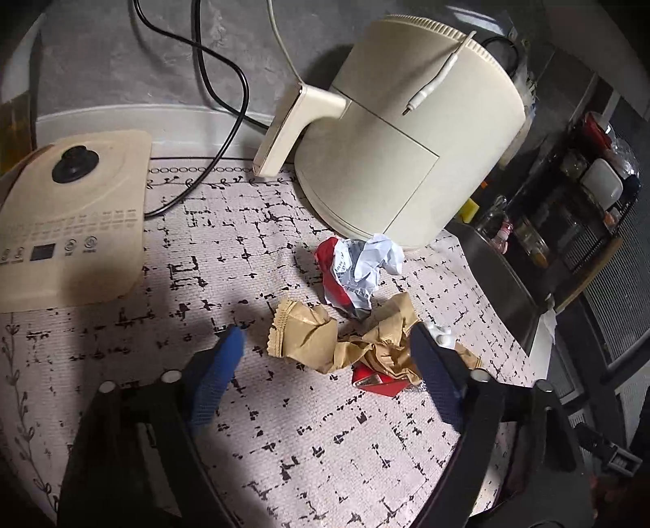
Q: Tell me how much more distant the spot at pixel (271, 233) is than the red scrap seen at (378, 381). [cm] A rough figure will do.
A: 8 cm.
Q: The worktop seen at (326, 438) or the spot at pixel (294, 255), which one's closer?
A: The worktop seen at (326, 438).
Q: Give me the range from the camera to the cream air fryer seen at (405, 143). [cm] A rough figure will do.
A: 20 cm.
